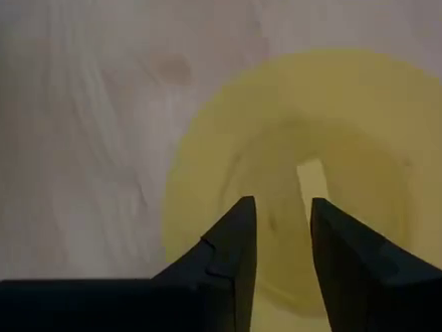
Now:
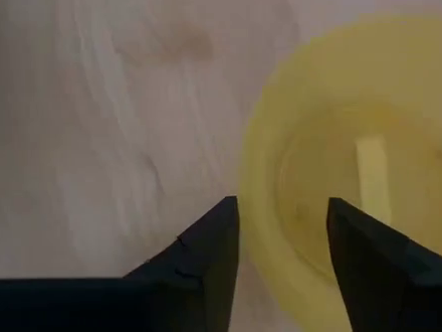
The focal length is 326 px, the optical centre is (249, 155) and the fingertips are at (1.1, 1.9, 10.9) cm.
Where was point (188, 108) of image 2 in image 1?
[168, 129]
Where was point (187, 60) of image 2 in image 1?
[167, 85]
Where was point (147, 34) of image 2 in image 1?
[131, 61]
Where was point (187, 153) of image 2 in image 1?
[167, 171]
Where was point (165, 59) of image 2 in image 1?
[147, 84]
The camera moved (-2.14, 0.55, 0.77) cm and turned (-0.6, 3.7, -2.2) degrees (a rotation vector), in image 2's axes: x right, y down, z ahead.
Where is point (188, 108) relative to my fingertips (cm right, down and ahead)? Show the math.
Match in image 1: (168, 129)
Lens distortion: small
Without the rotation = (168, 129) rotated by (0.6, -3.7, 2.2) degrees = (146, 121)
Shift in x = 146 - 188 = -42 px
Pixels from centre = 146 - 249 = -103 px
Depth = (focal length · move right - pixels from centre · move ahead) / shift = (326 · (-2.14) - (-103) · 0.77) / (-42) = (-697.64 - (-79.31)) / (-42) = -618.33 / (-42) = 14.7 cm
Right of the camera = (x - centre x) · depth / focal length = (188 - 249) · 14.7 / 326 = -2.8 cm
Down from the camera = (y - centre y) · depth / focal length = (108 - 155) · 14.7 / 326 = -2.1 cm
From the fingertips = (right, down, depth) - fingertips = (-2.8, -2.1, 14.7) - (1.1, 1.9, 10.9) = (-3.9, -4.0, 3.8) cm
Between the fingers? no
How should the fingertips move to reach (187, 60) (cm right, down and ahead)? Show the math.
Match in image 1: (167, 85)
Lens distortion: small
Without the rotation = (167, 85) rotated by (0.6, -3.7, 2.2) degrees = (147, 77)
Shift in x = 147 - 187 = -40 px
Pixels from centre = 147 - 249 = -102 px
Depth = (focal length · move right - pixels from centre · move ahead) / shift = (326 · (-2.14) - (-102) · 0.77) / (-40) = (-697.64 - (-78.54)) / (-40) = -619.1 / (-40) = 15.5 cm
Right of the camera = (x - centre x) · depth / focal length = (187 - 249) · 15.5 / 326 = -2.9 cm
Down from the camera = (y - centre y) · depth / focal length = (60 - 155) · 15.5 / 326 = -4.5 cm
From the fingertips = (right, down, depth) - fingertips = (-2.9, -4.5, 15.5) - (1.1, 1.9, 10.9) = (-4.0, -6.4, 4.6) cm
Between the fingers? no
